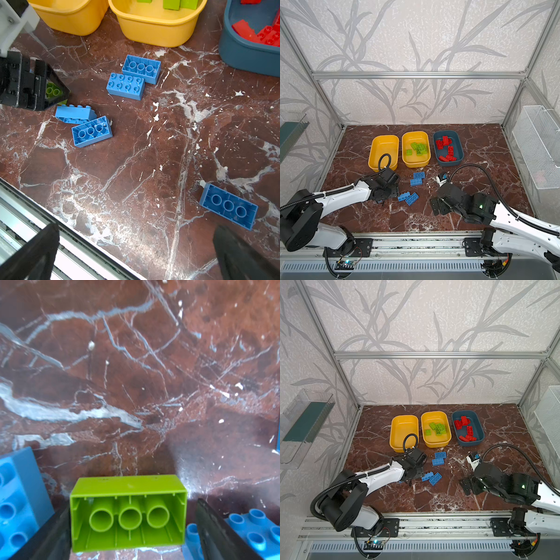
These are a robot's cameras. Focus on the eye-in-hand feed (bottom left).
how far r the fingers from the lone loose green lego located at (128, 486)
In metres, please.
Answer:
0.016 metres
